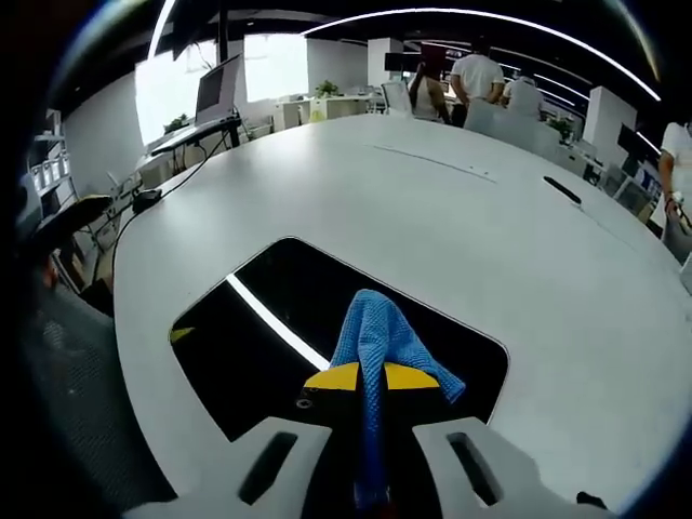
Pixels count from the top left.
[request] Which is nearer in depth, the point at (298, 191) or the point at (285, 140)?
[reply] The point at (298, 191).
[request] Which is nearer in depth, the point at (479, 336) or the point at (363, 260)?
[reply] The point at (479, 336).
[request] Which is nearer in depth, the point at (501, 261) or the point at (436, 309)?
[reply] The point at (436, 309).
[request] Work out how far the point at (476, 295) is from the camera's viewpoint. No need to be exact.
[reply] 0.17m.
[request] How far off is the point at (479, 336) from the point at (476, 295)? No need to be exact.
[reply] 0.04m.
